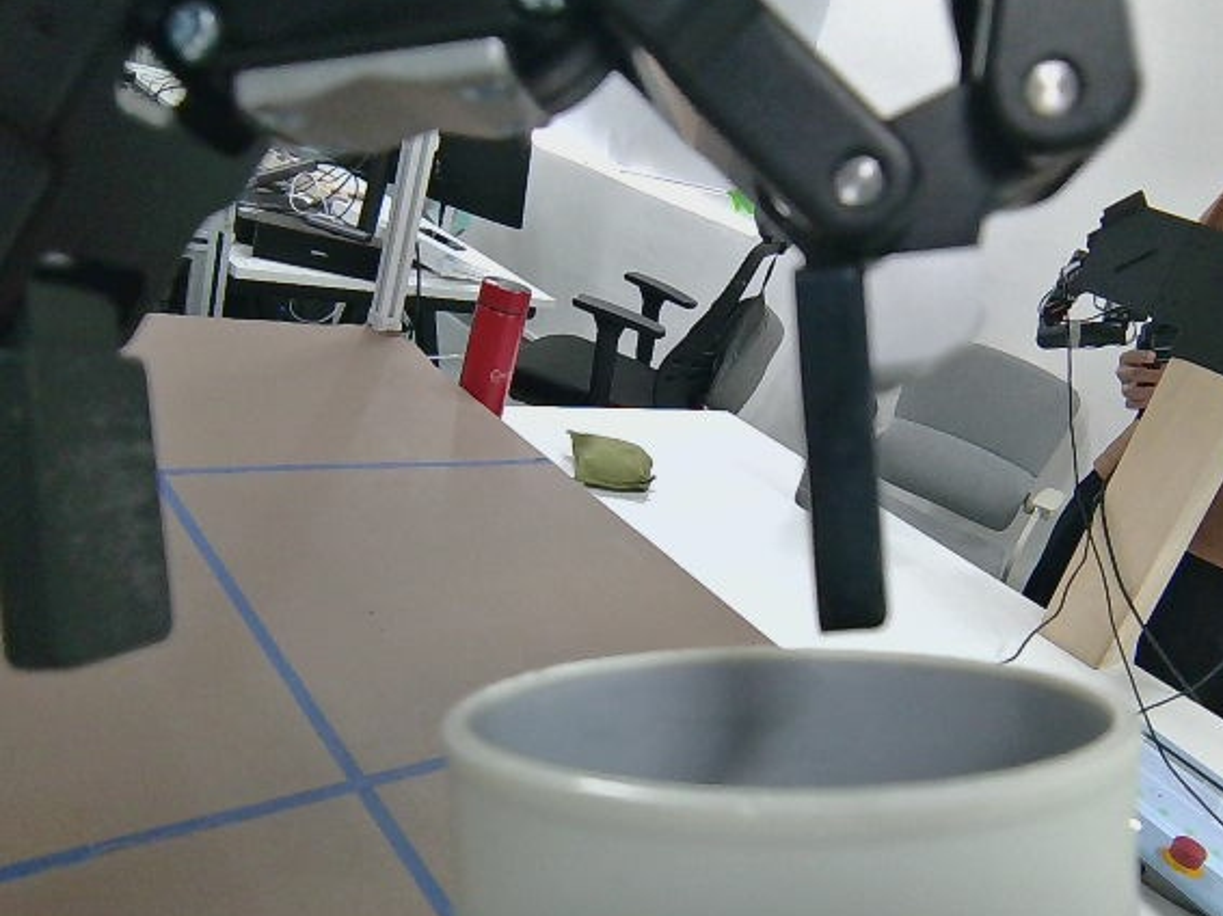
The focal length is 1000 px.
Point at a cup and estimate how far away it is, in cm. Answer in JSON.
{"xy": [746, 837], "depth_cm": 10.1}
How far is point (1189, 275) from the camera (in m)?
1.182
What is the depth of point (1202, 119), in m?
2.359
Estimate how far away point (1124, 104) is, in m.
0.137
